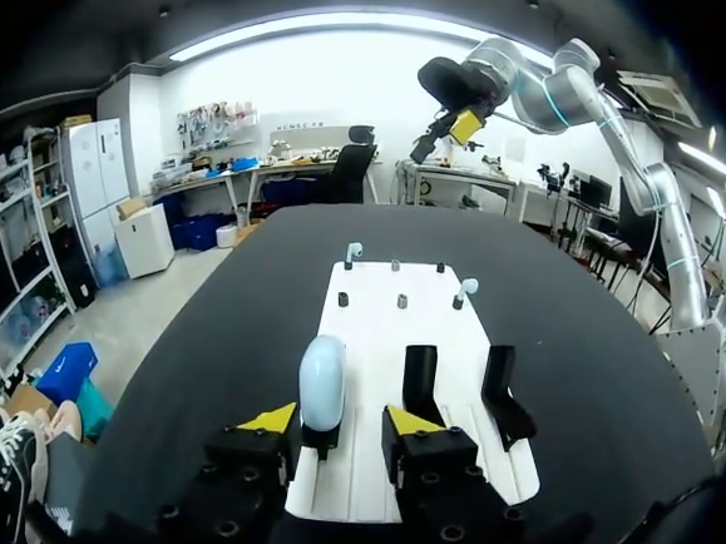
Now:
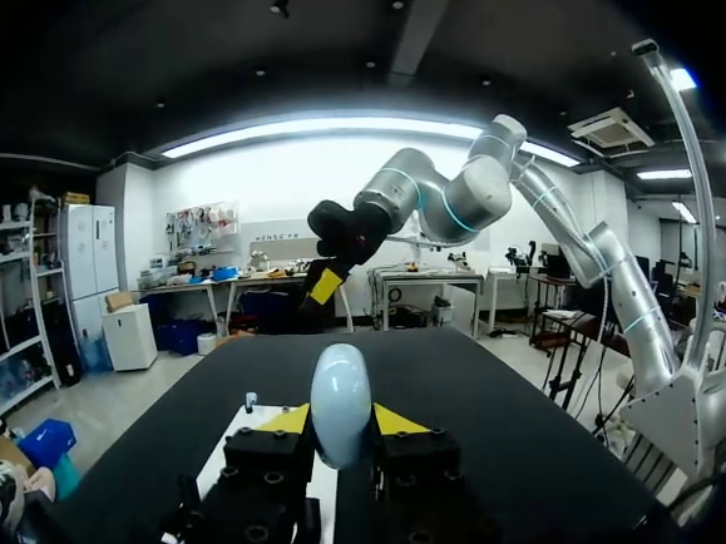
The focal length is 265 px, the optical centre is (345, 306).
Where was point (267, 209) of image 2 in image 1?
[289, 99]
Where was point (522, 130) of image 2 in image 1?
[596, 58]
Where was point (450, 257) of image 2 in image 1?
[485, 159]
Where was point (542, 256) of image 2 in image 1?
[574, 180]
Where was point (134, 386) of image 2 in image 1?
[153, 290]
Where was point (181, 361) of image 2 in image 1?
[200, 257]
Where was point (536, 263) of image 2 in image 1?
[567, 186]
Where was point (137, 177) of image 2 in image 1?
[142, 86]
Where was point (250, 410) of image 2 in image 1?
[350, 267]
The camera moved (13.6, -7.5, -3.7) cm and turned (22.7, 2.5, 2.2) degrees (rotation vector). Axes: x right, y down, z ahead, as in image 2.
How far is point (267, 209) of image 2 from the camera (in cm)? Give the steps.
In image 1: (289, 99)
Lens distortion: too large to triangulate
Depth: about 298.7 cm
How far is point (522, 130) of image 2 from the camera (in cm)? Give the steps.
In image 1: (596, 58)
Lens distortion: too large to triangulate
Depth: about 45.1 cm
